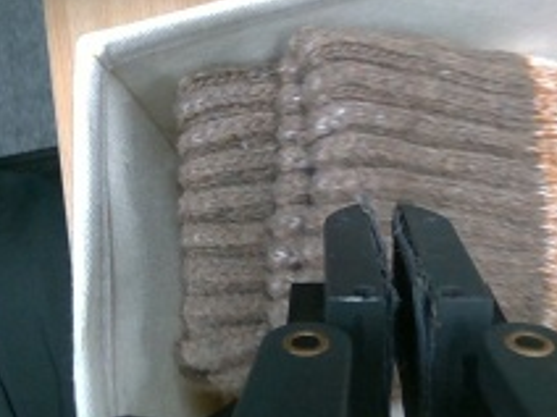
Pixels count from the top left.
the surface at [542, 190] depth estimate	14.3 centimetres.
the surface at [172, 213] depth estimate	17.7 centimetres.
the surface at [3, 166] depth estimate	40.5 centimetres.
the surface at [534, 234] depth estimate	14.2 centimetres.
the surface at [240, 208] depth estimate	14.6 centimetres.
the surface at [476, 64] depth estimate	14.2 centimetres.
